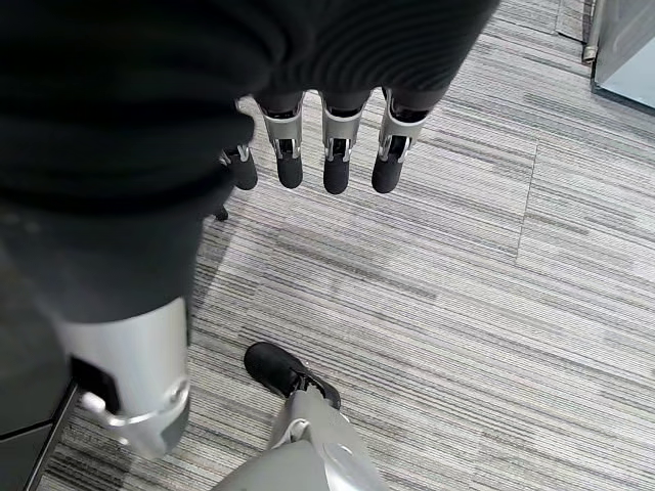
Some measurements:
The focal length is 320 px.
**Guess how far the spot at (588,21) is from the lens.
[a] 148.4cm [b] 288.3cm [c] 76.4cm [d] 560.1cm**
c

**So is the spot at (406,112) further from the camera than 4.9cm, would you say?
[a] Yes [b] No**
a

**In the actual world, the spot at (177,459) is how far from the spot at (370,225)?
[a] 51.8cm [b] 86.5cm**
a

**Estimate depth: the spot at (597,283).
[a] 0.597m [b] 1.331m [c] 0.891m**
a

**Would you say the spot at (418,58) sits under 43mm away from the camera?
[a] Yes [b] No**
b

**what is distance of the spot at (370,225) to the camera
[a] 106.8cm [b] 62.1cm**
b

